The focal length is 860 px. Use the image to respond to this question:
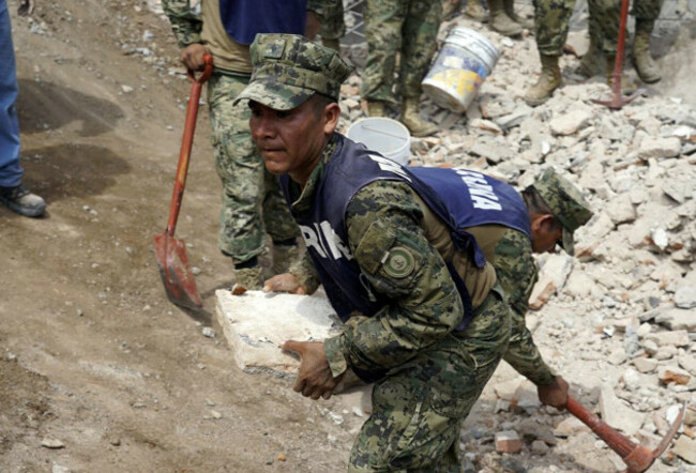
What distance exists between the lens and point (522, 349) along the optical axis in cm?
354

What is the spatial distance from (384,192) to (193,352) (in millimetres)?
2566

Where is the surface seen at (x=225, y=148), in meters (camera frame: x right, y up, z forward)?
(-0.66, 0.48, 4.66)

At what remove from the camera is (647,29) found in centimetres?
763

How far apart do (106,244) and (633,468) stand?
129 inches

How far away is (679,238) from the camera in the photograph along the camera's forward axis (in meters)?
5.25

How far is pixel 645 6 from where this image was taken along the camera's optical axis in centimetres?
744

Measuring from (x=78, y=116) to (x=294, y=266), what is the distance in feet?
15.0

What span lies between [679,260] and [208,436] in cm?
301

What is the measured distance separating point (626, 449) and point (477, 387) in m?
1.45

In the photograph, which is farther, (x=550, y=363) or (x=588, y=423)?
(x=550, y=363)

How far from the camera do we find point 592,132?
6.71m

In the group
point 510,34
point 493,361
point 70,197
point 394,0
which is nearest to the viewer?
point 493,361

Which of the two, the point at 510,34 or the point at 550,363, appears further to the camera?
the point at 510,34

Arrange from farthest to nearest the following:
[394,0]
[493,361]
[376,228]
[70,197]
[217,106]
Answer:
[394,0]
[70,197]
[217,106]
[493,361]
[376,228]

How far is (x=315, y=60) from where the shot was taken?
7.92ft

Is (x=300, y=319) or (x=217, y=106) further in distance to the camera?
(x=217, y=106)

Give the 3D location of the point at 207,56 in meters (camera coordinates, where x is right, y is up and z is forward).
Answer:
(-0.76, 0.98, 4.68)

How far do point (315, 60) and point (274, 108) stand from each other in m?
0.18

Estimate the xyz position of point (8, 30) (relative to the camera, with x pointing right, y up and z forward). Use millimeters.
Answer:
(-2046, 1240, 5195)

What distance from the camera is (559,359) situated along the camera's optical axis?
484 centimetres

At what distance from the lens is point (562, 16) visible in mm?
7406

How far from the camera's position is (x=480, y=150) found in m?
6.96
